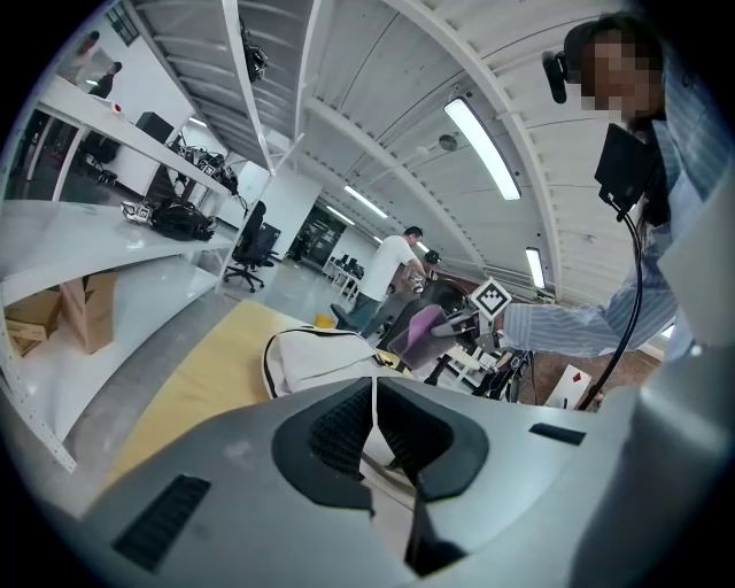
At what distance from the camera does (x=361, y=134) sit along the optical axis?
83.15 inches

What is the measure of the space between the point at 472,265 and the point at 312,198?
4974 mm

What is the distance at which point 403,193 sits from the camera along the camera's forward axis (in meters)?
3.354

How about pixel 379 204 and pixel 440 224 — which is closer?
pixel 440 224

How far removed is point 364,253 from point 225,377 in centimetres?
509.1

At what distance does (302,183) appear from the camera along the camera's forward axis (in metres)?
4.427

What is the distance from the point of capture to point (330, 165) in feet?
12.042

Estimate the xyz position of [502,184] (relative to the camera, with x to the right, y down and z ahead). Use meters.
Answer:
(1.365, -1.144, 1.390)

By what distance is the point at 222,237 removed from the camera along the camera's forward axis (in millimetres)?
1387

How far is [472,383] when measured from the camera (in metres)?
3.421

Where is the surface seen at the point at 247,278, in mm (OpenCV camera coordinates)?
(-1775, -212, 2173)

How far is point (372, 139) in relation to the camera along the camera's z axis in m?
2.192

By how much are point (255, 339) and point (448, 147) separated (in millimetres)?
2127

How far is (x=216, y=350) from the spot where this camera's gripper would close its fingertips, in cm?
32.0

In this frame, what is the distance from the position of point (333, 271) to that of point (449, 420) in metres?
4.996

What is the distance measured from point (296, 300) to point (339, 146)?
3069 mm

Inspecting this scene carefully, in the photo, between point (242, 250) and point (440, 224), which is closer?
point (242, 250)

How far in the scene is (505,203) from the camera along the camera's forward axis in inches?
79.02

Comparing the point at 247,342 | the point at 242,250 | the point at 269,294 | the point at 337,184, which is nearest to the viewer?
the point at 247,342

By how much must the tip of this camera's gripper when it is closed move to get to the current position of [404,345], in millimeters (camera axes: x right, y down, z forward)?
(78, 82, 330)

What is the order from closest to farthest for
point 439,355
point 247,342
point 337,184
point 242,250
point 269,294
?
point 247,342 < point 439,355 < point 242,250 < point 269,294 < point 337,184

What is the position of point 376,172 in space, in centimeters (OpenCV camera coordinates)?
(8.5, -246.3, 313.6)

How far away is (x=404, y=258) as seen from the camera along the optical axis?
192.9 centimetres

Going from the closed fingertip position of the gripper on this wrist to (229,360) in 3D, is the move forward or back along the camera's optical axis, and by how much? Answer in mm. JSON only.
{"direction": "forward", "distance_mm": 136}

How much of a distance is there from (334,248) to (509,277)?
4.695 metres

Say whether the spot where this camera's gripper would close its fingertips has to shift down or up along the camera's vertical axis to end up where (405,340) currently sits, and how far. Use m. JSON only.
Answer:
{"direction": "down", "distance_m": 0.070}
